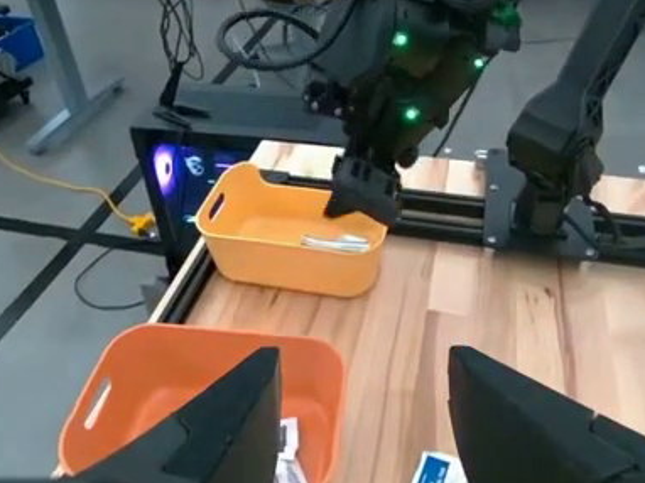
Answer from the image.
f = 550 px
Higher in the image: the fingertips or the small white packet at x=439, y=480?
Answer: the fingertips
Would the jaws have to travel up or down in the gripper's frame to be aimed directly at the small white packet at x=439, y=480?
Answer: down
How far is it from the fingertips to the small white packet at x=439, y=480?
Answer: ~37.3 cm
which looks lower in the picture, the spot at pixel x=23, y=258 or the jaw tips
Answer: the jaw tips
